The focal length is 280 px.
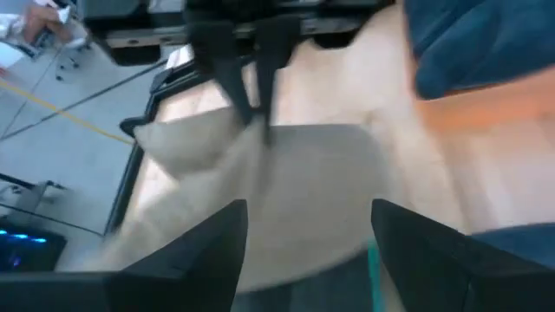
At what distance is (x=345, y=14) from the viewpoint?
196 mm

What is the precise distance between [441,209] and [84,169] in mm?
3000

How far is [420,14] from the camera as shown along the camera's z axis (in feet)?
1.176

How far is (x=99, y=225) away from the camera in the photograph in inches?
80.37

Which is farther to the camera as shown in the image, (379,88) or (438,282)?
(379,88)

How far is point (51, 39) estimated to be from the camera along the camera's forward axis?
393.5 cm

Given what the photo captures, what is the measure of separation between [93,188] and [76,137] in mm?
1004

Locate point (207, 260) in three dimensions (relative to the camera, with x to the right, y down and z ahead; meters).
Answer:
(-0.017, 0.025, 0.067)

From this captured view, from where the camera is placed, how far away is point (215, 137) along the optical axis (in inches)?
7.84

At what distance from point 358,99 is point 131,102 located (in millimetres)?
2855

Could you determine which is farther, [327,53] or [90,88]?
[90,88]

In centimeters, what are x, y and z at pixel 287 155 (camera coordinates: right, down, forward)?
(0.5, -0.2, 18.3)

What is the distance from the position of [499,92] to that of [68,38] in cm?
516.6

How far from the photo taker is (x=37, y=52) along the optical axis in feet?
12.601

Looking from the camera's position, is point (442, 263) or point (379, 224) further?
point (379, 224)

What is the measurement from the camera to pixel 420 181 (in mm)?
312

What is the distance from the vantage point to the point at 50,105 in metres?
3.856

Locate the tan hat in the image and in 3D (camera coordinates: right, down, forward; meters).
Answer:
(286, 181), at (0.004, 0.015, 0.180)
